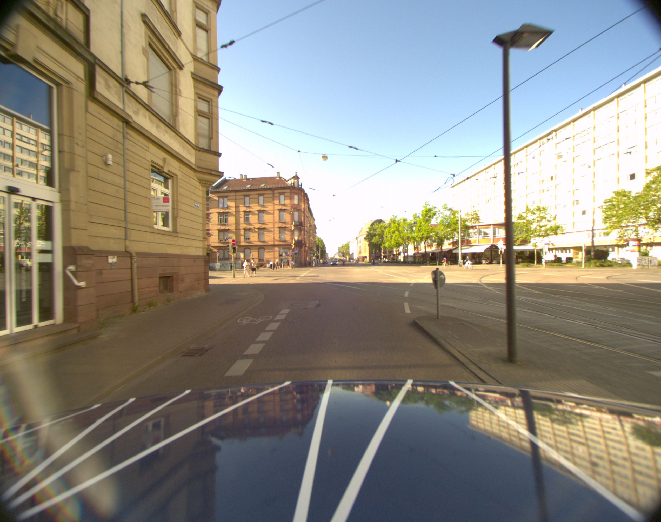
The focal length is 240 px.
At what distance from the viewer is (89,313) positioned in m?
4.59

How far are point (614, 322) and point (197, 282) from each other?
14347 millimetres

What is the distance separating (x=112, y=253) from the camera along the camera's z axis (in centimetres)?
616

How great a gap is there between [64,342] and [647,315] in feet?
49.7

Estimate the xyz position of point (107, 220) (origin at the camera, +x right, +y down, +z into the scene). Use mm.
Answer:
(-5686, -1027, 6055)

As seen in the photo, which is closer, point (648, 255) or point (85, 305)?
point (85, 305)

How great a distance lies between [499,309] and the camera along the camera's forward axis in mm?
8998

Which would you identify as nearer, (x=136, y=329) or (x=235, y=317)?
(x=136, y=329)

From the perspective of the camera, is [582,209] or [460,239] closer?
[460,239]

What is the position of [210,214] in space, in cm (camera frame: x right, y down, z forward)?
(-2587, -1004, 5127)

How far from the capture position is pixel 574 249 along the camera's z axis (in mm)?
61272

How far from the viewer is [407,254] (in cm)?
7299

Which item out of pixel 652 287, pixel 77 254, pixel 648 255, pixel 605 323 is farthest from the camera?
pixel 648 255

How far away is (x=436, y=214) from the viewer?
57005 mm

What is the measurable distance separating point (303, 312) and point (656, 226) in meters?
57.4

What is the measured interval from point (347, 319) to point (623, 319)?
8310 millimetres

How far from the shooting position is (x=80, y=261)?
175 inches

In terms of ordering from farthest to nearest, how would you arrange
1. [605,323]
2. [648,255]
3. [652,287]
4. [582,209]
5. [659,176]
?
[582,209], [648,255], [659,176], [652,287], [605,323]

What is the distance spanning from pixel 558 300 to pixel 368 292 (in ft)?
30.3

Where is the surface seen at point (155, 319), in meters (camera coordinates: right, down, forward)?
(-5.00, 1.67, 6.79)

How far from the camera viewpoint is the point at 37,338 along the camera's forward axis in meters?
4.04

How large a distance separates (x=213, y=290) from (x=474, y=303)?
513 inches

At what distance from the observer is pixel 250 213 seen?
164 feet
